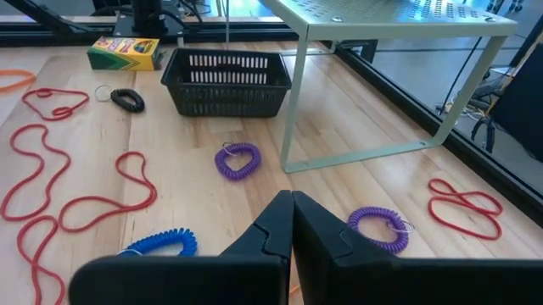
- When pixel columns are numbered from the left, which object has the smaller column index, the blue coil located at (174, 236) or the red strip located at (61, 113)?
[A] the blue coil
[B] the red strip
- [B]
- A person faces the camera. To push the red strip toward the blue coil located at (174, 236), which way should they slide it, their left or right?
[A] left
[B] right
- [A]
